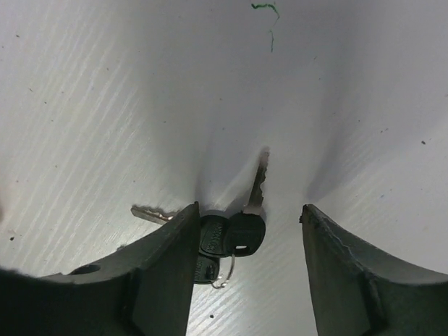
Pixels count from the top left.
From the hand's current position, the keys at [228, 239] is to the left.
